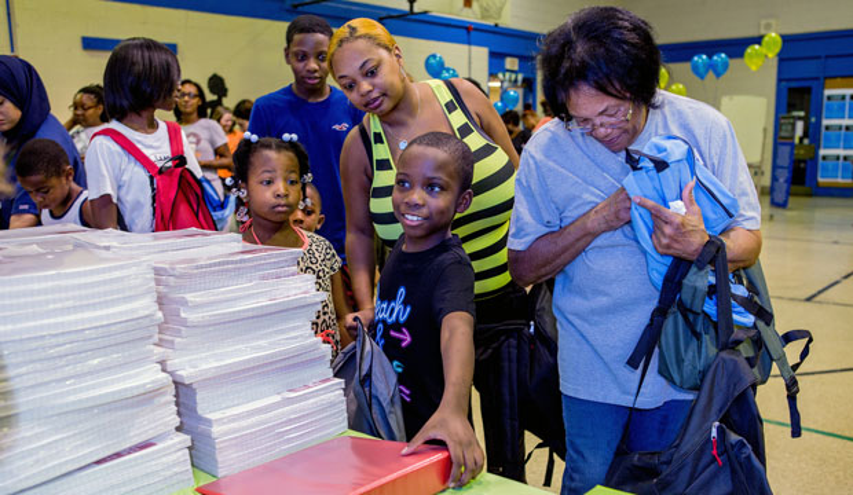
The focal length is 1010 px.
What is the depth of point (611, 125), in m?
2.051
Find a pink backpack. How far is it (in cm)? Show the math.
Location: (171, 184)
Edges: (109, 128), (202, 228)
Size in pixels = sqrt((202 - 109)^2 + (228 - 128)^2) = 137 px
Actual size: about 38.9 cm
Distance from the camera = focal length * actual size / size in pixels = 1010 * 38.9 / 137 = 286.8 cm
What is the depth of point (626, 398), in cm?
214.0
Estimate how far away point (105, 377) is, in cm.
166.4
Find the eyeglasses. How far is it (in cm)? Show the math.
Location: (601, 123)
Edges: (566, 128), (630, 117)
Size in pixels = sqrt((630 - 566)^2 + (128 - 117)^2) = 65 px
Actual size: about 13.4 cm
Distance from the camera = focal length * actual size / size in pixels = 1010 * 13.4 / 65 = 208.2 cm
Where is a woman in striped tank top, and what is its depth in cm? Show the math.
Location: (478, 226)
Edges: (366, 19), (523, 477)
Size in pixels = sqrt((523 - 366)^2 + (477 - 19)^2) = 484 px
Actual size: about 119.9 cm
Distance from the camera = focal length * actual size / size in pixels = 1010 * 119.9 / 484 = 250.2 cm
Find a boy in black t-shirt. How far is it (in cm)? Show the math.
Location: (429, 300)
Edges: (424, 135), (449, 484)
Size in pixels = sqrt((449 - 424)^2 + (484 - 135)^2) = 350 px
Actual size: about 76.4 cm
Distance from the camera = focal length * actual size / size in pixels = 1010 * 76.4 / 350 = 220.5 cm
